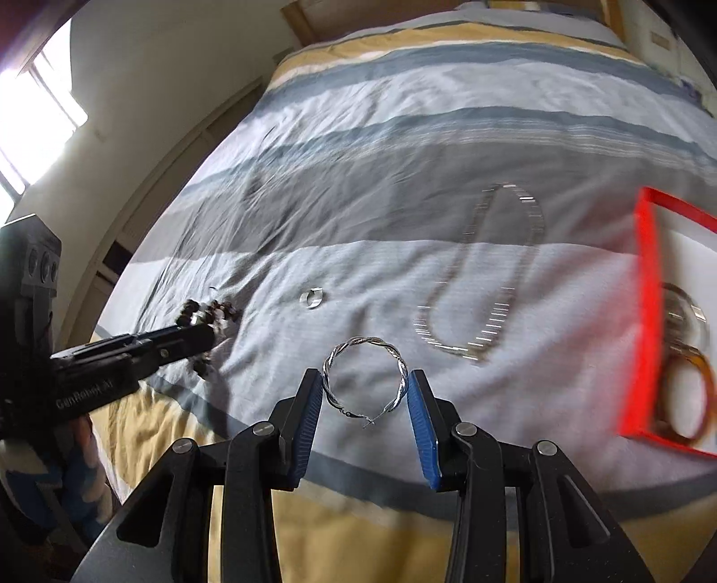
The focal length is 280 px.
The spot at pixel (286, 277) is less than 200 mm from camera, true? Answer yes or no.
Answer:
No
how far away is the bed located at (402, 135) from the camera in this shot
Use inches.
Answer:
12.6 in
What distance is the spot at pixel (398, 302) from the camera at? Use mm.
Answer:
205 mm
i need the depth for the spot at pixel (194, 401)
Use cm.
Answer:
23.9 cm
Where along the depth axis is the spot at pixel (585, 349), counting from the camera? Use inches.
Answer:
5.4 in
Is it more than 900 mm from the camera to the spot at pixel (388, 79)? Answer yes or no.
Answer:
No
